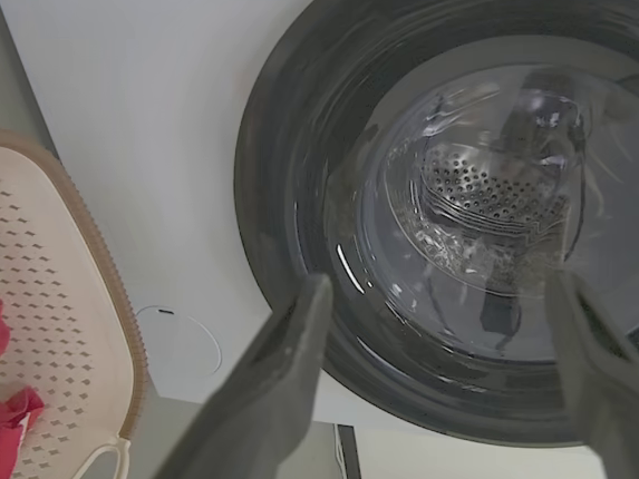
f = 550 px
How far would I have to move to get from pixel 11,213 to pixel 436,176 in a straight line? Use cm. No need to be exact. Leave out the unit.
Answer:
34
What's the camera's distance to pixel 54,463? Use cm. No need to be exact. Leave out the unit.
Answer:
52
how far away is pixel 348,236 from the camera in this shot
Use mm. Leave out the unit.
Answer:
519
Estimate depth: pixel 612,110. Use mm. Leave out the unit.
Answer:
393
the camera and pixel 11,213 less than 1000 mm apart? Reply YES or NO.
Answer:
YES
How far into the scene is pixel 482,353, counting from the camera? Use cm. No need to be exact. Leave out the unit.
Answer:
54
